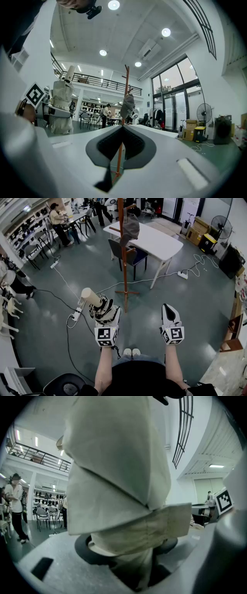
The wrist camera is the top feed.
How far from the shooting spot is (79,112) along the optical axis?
11.756 feet

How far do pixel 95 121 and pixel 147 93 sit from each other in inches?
182.55

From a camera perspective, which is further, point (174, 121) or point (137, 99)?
point (137, 99)

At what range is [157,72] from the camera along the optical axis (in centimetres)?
424.3

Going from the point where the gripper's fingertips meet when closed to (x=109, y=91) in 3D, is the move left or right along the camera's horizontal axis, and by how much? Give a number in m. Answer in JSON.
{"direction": "left", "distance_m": 1.081}

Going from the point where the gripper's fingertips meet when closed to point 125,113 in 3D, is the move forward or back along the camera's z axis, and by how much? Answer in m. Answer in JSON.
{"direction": "forward", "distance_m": 0.507}

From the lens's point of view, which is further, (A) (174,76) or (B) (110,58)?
(B) (110,58)

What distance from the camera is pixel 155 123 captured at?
362.7 cm

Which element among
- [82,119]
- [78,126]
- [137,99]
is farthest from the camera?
[137,99]

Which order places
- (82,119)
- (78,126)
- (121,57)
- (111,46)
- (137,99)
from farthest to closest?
(137,99) > (121,57) > (111,46) > (82,119) > (78,126)

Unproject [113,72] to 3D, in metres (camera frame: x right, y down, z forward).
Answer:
(-0.971, -2.223, 5.112)

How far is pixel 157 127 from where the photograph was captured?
3326 millimetres

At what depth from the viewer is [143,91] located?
5.490 m

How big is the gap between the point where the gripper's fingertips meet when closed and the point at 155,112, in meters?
4.301

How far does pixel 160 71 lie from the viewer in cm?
403.5

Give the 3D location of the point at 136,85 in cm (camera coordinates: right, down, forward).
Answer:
(129.1, -108.6, 564.5)

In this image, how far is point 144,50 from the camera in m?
3.135

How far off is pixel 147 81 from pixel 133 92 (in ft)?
5.495

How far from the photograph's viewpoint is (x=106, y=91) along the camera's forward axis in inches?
173.22

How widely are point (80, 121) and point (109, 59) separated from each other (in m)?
4.741

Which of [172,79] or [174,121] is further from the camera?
[172,79]

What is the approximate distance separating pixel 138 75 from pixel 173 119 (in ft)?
15.845

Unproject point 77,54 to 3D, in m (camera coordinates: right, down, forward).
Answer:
(-3.751, -3.475, 3.360)

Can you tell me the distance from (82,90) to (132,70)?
457.7cm

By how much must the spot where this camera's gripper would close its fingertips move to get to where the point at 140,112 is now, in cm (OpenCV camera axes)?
(144.4, 124.9, 478.0)

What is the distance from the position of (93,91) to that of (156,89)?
505.2 cm

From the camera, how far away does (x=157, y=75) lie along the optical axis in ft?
14.732
